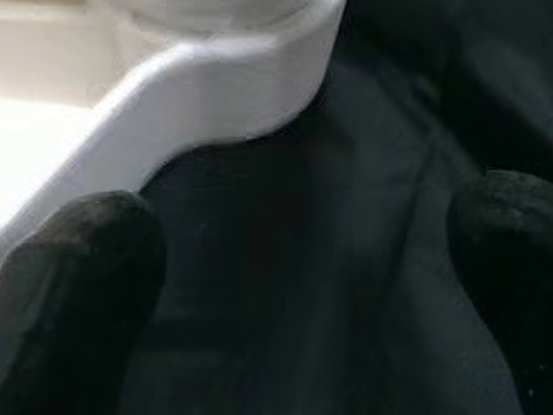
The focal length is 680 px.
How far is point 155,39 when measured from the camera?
11.8 cm

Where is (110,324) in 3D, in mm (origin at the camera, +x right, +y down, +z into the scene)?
(-19, 14, 78)

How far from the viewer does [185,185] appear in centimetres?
14.1

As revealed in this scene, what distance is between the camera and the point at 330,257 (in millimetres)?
132

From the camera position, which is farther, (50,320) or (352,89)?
(352,89)

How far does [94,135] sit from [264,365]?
50 mm

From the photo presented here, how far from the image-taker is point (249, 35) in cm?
11.7

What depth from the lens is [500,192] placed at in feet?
0.278

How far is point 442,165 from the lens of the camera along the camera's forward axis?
14.4 cm

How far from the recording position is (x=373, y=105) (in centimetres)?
15.2

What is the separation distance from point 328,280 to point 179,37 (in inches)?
2.11

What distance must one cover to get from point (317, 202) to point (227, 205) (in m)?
0.019

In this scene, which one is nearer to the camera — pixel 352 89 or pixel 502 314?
pixel 502 314

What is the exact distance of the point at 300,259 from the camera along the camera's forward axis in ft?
0.433

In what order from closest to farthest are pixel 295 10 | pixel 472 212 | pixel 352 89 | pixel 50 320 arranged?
pixel 50 320 < pixel 472 212 < pixel 295 10 < pixel 352 89

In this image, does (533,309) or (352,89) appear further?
(352,89)

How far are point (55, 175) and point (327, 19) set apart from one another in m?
0.058

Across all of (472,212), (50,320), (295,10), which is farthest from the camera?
(295,10)

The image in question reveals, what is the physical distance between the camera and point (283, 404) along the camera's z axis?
0.116 metres

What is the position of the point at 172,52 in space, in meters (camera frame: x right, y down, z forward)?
(-0.018, -0.027, 0.114)

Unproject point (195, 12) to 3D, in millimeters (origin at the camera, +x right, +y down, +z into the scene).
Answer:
(-14, -34, 112)
